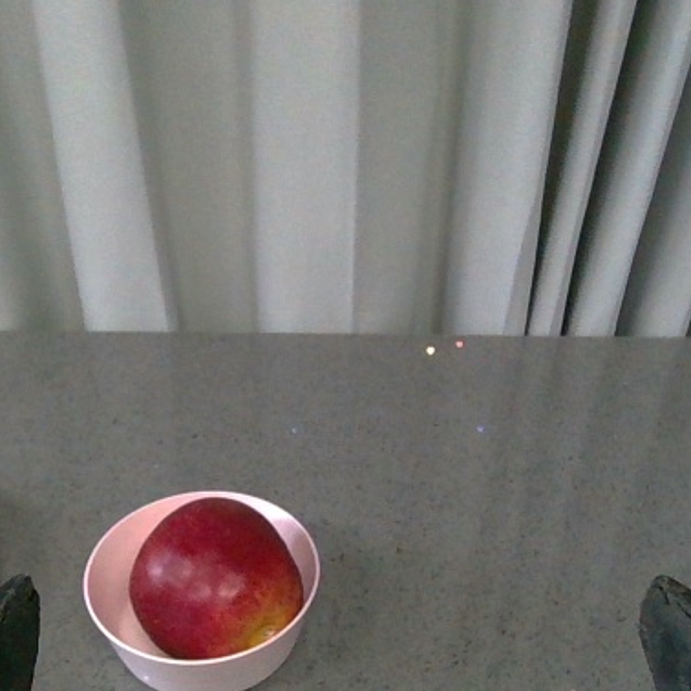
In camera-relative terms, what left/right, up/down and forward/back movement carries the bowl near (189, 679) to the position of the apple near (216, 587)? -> 1.4 cm to the right, 4.6 cm up, 0.8 cm back
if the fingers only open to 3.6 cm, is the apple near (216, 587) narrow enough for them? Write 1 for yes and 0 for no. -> 0
